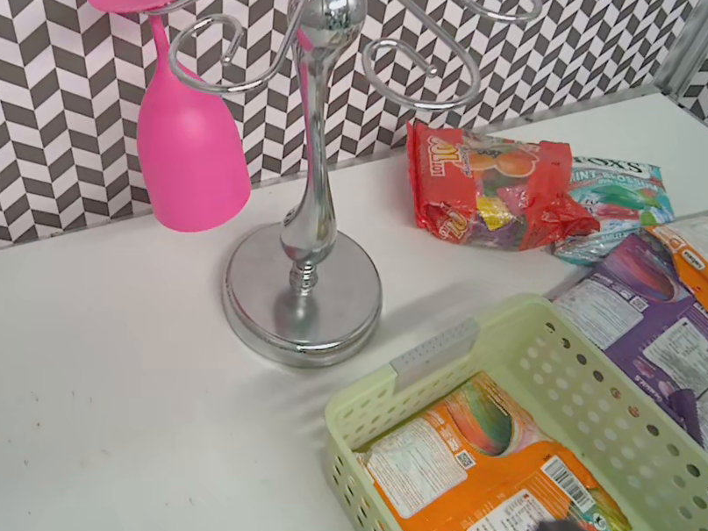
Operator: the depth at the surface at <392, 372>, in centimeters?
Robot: about 44.6 centimeters
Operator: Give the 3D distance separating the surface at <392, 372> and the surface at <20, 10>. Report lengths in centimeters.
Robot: about 37.7 centimeters
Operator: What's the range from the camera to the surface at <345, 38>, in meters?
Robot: about 0.357 meters
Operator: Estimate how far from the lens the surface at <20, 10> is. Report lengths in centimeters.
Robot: about 39.6 centimeters
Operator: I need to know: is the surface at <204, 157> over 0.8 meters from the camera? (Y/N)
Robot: N
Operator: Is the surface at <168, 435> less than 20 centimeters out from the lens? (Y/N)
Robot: N
